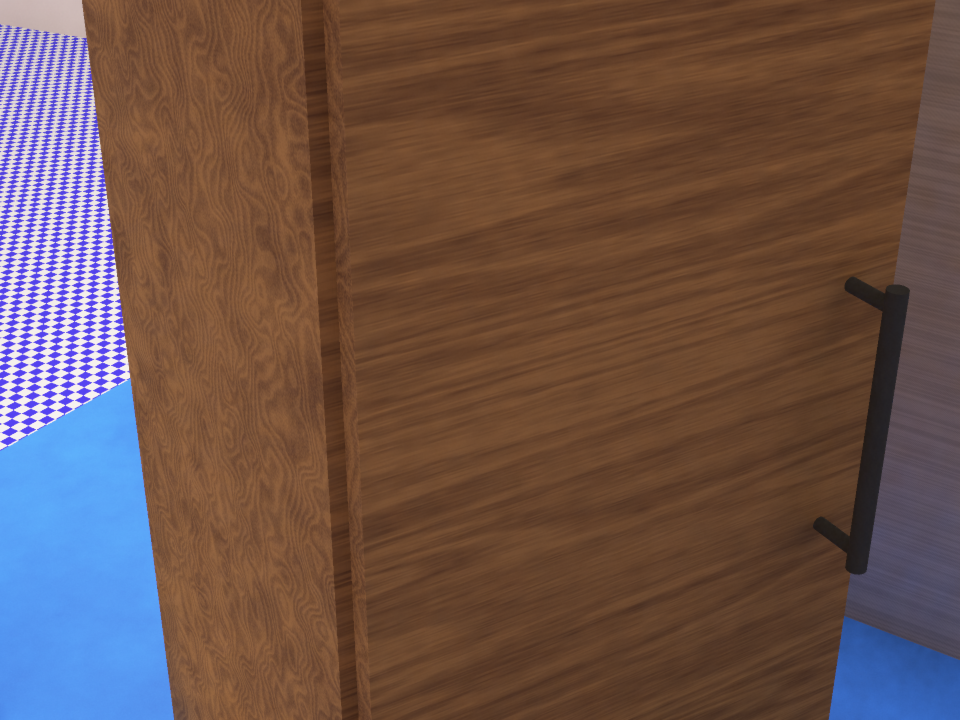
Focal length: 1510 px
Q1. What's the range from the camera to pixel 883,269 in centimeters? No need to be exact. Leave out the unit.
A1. 74

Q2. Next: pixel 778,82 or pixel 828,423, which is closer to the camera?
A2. pixel 778,82

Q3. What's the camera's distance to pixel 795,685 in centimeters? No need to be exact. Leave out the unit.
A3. 85

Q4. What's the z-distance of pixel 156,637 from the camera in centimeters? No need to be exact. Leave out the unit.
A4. 112

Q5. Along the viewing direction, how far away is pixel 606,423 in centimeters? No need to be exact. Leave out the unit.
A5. 68

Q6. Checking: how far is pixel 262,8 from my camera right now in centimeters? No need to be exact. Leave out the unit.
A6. 57

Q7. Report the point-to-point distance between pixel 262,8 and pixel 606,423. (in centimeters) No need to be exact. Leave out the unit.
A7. 24

